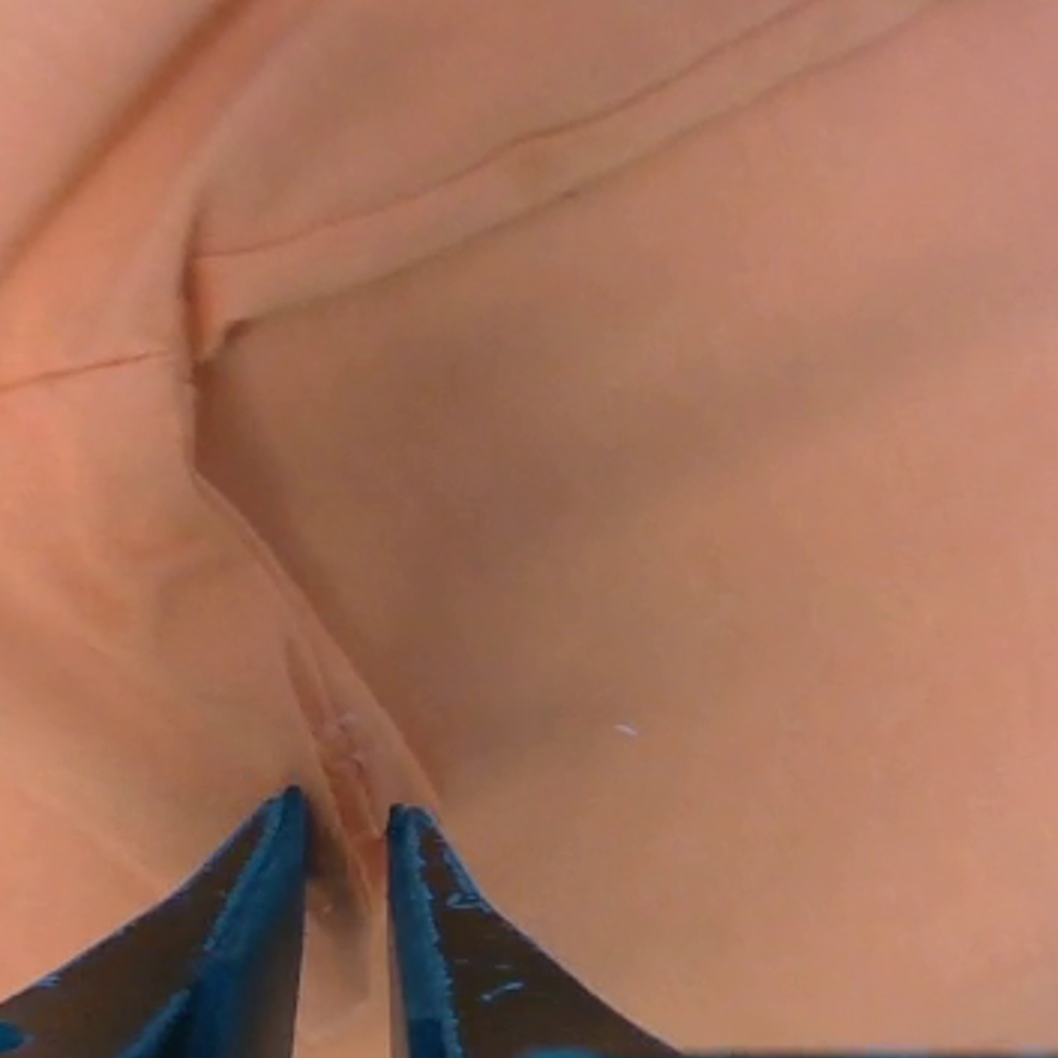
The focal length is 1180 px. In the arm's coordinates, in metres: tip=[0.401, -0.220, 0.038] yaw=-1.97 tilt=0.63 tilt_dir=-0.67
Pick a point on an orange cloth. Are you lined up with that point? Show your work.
Orange cloth: pixel (717, 430)
Spot straight below the gripper: (324, 777)
Offset right in the picture ≈ 0.056 m
Offset up in the picture ≈ 0.048 m
Picture right, in the arm's axes = (cos(yaw), sin(yaw)) = (cos(-1.97), sin(-1.97)) = (-0.389, -0.921)
Picture up, in the arm's axes = (-sin(yaw), cos(yaw)) = (0.921, -0.389)
Move = offset right · picture right + offset up · picture up = 0.056 · (-0.389, -0.921) + 0.048 · (0.921, -0.389) = (0.022, -0.070) m
New position = tip + move = (0.401, -0.220) + (0.022, -0.070) = (0.423, -0.290) m
Length of the move = √(0.022² + (-0.070)²) = 0.073 m
Lined up (within 0.02 m)? 0.073 ≥ 0.02, so no
